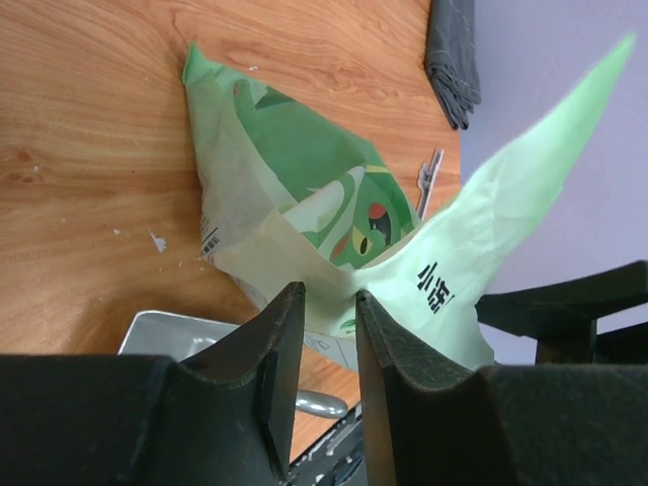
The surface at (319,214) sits 20.2 centimetres from the camera.
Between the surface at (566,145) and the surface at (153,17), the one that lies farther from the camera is the surface at (153,17).
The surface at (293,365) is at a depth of 11.8 centimetres.
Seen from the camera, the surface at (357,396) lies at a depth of 46.6 centimetres.
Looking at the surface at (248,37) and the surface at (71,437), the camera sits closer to the surface at (71,437).
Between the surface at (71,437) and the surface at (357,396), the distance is 46.8 centimetres.
